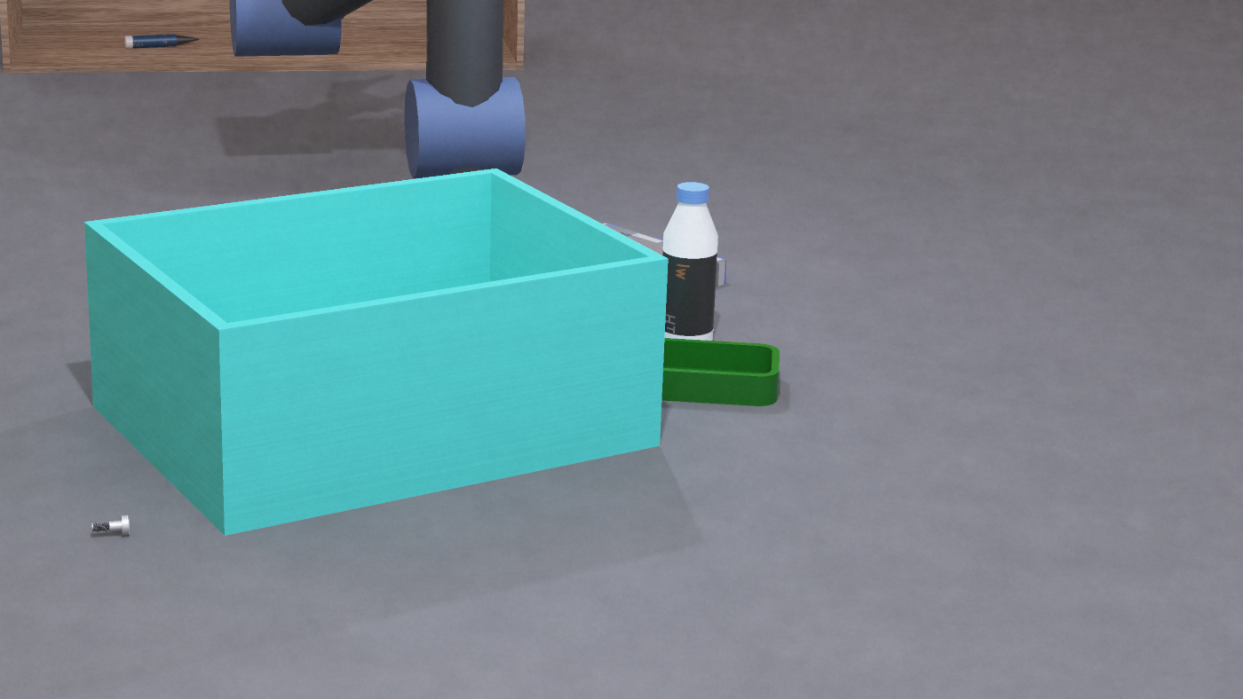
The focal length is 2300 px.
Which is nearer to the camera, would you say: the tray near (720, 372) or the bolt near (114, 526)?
The bolt.
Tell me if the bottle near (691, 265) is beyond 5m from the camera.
No.
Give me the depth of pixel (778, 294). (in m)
Approx. 2.38m.
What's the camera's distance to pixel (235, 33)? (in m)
Approx. 2.56m.
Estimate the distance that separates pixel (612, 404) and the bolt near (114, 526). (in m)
Approx. 0.43m.
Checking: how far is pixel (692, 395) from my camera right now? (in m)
Approx. 2.08m.
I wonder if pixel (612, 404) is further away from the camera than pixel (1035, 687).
Yes.
